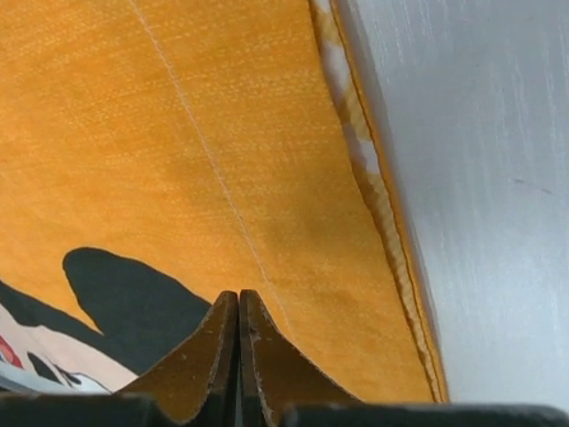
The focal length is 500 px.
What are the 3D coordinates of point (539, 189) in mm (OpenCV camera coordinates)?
(55, -5, 113)

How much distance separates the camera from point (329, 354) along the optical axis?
0.19m

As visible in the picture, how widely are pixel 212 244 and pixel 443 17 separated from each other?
10.8 centimetres

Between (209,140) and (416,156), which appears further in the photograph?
(209,140)

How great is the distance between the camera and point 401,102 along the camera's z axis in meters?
0.11

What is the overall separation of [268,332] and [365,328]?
7.1 centimetres

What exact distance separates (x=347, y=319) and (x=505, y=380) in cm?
5.2

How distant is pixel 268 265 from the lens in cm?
17.0

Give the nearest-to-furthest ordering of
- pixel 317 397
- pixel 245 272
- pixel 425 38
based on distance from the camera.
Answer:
1. pixel 317 397
2. pixel 425 38
3. pixel 245 272

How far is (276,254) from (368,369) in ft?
0.19

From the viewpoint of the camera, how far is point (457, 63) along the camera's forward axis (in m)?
0.10

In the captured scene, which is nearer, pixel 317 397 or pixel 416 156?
pixel 317 397

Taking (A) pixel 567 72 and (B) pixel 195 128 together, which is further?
(B) pixel 195 128

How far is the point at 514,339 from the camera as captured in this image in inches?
5.74

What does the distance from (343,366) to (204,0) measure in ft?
0.45

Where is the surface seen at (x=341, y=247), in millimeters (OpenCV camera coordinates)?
(17, 10, 149)

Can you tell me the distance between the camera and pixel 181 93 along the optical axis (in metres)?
0.14

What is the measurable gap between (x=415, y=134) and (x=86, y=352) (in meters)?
0.30

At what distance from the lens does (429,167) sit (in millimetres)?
121

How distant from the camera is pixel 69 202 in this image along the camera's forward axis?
20.4 centimetres

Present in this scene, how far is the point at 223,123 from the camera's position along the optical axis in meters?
0.14

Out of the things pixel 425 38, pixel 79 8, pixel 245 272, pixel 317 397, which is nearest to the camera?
pixel 317 397

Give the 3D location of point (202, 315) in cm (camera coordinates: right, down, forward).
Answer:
(-3.6, 4.5, 21.7)
